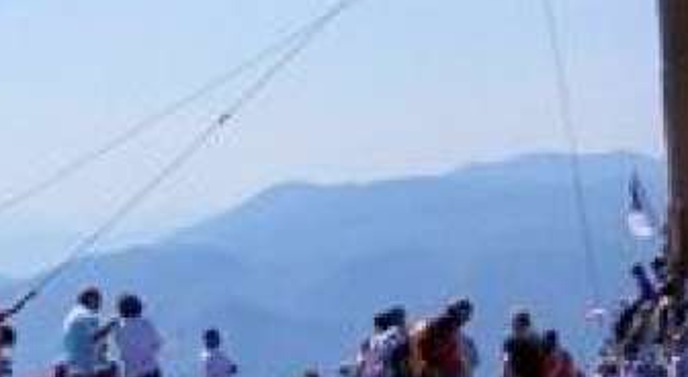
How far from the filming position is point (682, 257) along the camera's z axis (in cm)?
3502

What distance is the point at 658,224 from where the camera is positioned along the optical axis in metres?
37.3

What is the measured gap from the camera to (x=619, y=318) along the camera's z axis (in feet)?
121

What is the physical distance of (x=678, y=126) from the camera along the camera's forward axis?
1374 inches

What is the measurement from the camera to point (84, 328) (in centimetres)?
3186

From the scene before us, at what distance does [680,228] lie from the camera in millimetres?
35051

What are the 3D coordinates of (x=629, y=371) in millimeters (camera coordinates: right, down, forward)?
(4065, 2613, 34693)

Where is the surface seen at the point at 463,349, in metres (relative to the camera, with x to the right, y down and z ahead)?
(1.50, 2.01, 30.58)

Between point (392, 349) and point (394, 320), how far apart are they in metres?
1.31

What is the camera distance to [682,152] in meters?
34.9

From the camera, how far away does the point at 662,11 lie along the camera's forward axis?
34714mm

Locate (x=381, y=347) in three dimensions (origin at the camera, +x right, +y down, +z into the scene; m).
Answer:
(0.50, 2.07, 32.01)

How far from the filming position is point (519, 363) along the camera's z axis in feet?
96.1
